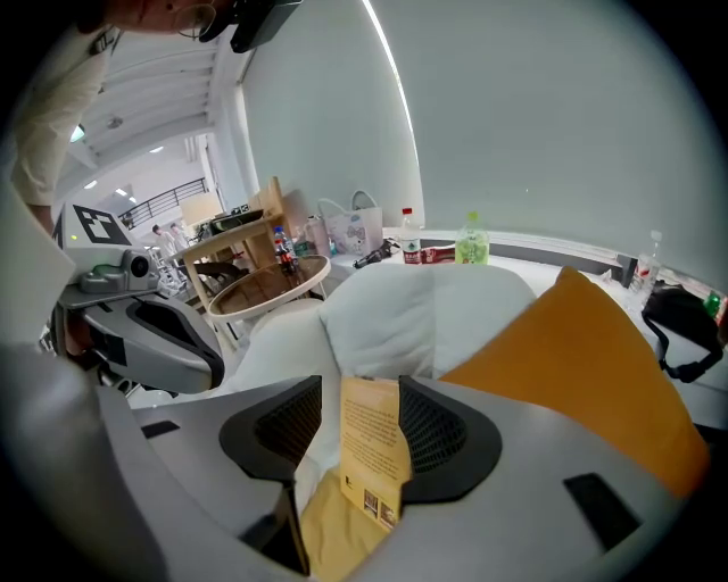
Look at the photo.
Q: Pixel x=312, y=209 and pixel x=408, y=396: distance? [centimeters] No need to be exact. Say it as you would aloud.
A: One hundred thirty-five centimetres
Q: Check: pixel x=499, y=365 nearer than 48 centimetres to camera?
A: Yes
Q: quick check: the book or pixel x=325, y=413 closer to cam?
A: The book
